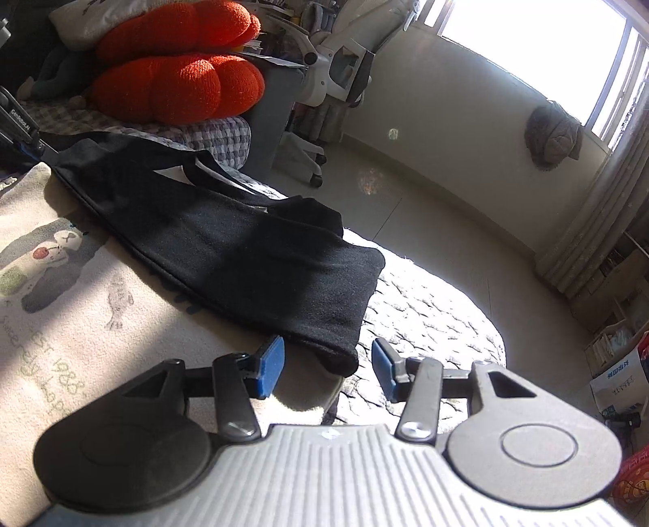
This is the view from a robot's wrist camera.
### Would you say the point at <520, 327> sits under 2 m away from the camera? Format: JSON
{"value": true}

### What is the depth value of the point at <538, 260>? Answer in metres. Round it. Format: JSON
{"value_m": 1.7}

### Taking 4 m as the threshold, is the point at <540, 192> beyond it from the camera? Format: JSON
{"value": false}

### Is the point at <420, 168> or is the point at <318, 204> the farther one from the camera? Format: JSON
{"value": "point at <420, 168>"}

